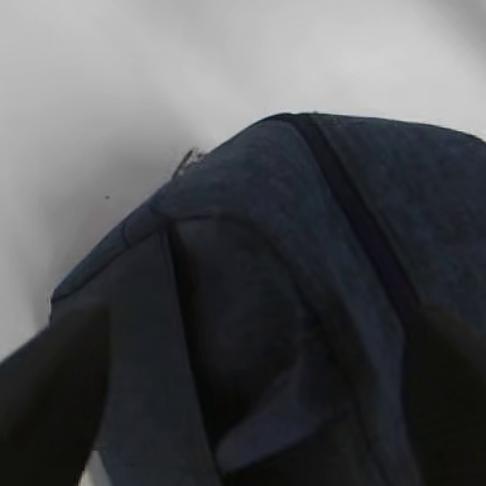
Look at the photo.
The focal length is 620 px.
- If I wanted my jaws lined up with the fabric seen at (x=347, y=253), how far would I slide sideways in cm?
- right by 2.3 cm
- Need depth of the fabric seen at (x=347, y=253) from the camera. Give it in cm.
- 15.3 cm
